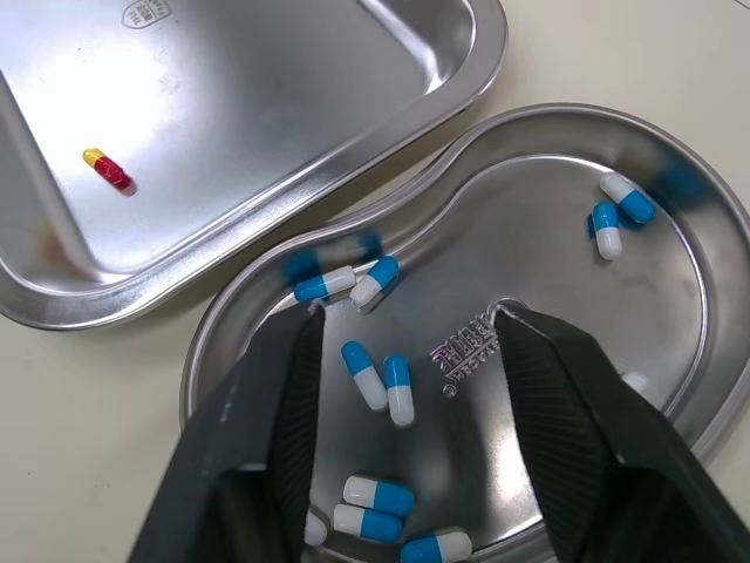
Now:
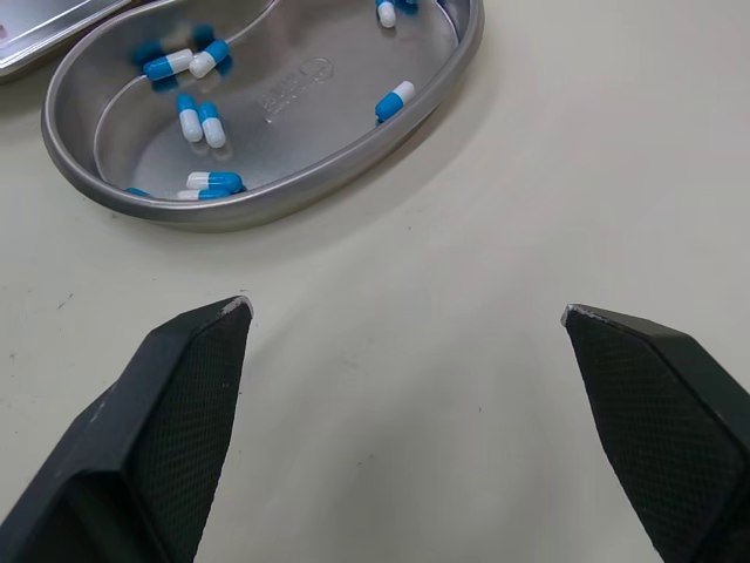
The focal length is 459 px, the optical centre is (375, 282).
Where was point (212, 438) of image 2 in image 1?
on the gripper
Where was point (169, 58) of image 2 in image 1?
[326, 278]
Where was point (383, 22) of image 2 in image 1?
[604, 254]
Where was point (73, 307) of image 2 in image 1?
out of view
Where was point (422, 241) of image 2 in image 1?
out of view
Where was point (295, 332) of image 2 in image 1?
out of view
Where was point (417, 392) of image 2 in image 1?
out of view
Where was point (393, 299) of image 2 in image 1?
out of view
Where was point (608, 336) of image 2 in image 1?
on the gripper
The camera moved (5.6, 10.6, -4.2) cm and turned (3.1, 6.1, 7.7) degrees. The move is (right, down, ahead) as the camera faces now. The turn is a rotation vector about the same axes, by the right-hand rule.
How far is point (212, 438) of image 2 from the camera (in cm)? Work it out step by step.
Same point in image 1: it moves with the camera, so can't triangulate
Estimated depth ≈ 7.7 cm
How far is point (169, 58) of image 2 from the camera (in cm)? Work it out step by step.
Same point in image 1: (326, 278)
Lens distortion: small
Without the rotation = (326, 278) rotated by (-3.1, -6.1, -7.7) degrees = (277, 313)
Parallax in y = 313 − 58 = 255 px
Pixels from centre = 313 − 282 = 31 px
Depth = (focal length × move down − pixels from centre × move ahead) ÷ parallax = (459 × 10.6 − 31 × (-4.2)) ÷ 255 = (4865.4 − (-130.2)) ÷ 255 = 4995.6 ÷ 255 = 19.6 cm
